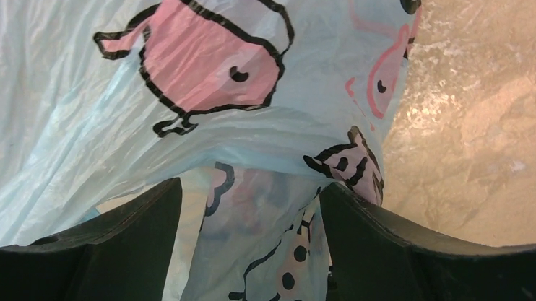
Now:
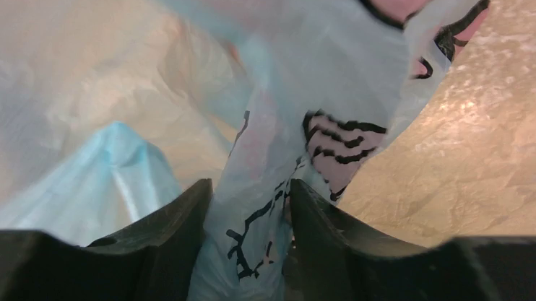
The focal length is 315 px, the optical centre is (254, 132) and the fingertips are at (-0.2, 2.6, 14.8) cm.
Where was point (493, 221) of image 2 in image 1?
[466, 216]
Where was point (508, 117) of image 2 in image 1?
[451, 116]
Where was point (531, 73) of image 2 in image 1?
[459, 74]
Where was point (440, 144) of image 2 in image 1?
[398, 152]
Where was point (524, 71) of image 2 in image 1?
[453, 73]
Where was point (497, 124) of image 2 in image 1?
[443, 124]
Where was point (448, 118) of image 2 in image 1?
[398, 126]
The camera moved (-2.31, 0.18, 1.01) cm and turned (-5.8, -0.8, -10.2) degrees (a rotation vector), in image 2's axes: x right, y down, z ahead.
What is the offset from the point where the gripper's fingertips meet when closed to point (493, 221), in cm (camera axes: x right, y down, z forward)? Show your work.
Match in image 1: (466, 216)
Lens distortion: small
Corrected for the turn = (466, 216) rotated by (5.8, 0.8, 10.2) degrees = (451, 219)
Shift in x = 451 - 493 = -42 px
Pixels from centre = 451 - 254 = 197 px
Depth = (focal length * move right - pixels from centre * move ahead) / shift = (315 * (-2.31) - 197 * 1.01) / (-42) = (-727.65 - 198.97) / (-42) = -926.62 / (-42) = 22.1 cm
Right of the camera: about 17.1 cm
Down from the camera: about 6.3 cm
Offset = (right, down, depth) - fingertips = (17.1, 6.3, 22.1) - (-0.2, 2.6, 14.8) = (17.3, 3.7, 7.3) cm
Is that point where the fingertips would close? no
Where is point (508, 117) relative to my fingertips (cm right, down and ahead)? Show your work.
Match in image 1: (451, 116)
Lens distortion: small
Corrected for the turn = (451, 116) rotated by (5.8, 0.8, 10.2) degrees = (461, 120)
Shift in x = 461 - 508 = -47 px
Pixels from centre = 461 - 254 = 207 px
Depth = (focal length * move right - pixels from centre * move ahead) / shift = (315 * (-2.31) - 207 * 1.01) / (-47) = (-727.65 - 209.07) / (-47) = -936.72 / (-47) = 19.9 cm
Right of the camera: about 16.4 cm
Down from the camera: about -1.0 cm
Offset = (right, down, depth) - fingertips = (16.4, -1.0, 19.9) - (-0.2, 2.6, 14.8) = (16.6, -3.6, 5.1) cm
Is that point where the fingertips would close? no
